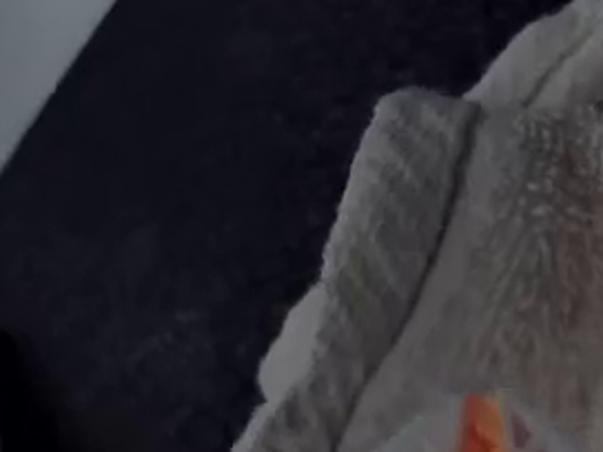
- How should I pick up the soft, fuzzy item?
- Pinch a fold of the fabric gently and lift it slowly.
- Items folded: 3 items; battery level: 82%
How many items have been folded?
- 3 items
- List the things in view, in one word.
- Fabric
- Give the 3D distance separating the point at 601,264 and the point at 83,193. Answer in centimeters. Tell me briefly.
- Roughly 28.6 cm.
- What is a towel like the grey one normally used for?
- Drying things
